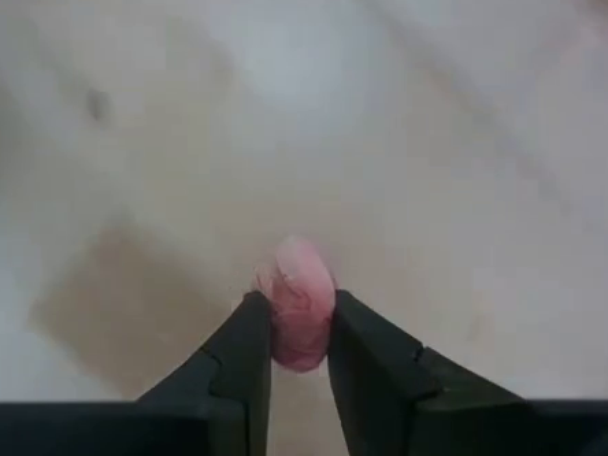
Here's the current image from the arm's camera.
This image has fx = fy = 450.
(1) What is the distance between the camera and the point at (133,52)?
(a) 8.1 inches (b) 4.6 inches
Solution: b
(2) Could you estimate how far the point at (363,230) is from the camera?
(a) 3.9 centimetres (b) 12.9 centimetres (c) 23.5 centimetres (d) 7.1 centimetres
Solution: b
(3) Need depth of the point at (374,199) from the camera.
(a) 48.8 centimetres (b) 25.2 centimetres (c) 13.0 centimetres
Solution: c
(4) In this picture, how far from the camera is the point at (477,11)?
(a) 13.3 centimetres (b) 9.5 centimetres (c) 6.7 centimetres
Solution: a
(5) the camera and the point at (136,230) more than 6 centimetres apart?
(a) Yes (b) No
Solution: a
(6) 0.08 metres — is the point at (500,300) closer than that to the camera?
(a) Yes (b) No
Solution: b
